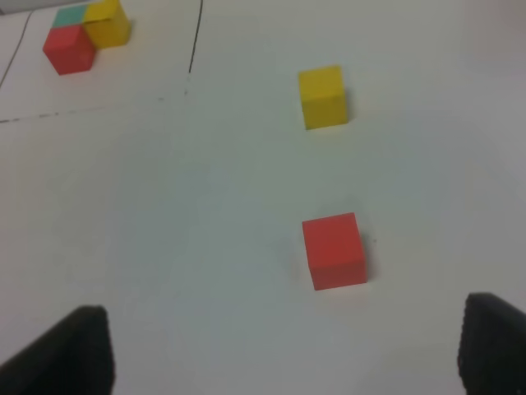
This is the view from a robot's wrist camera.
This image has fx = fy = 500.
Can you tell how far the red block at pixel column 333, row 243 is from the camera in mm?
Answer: 368
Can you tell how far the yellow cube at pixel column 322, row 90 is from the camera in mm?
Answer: 458
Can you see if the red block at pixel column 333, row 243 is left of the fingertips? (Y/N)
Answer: N
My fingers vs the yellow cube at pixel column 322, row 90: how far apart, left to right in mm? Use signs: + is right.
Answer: 61
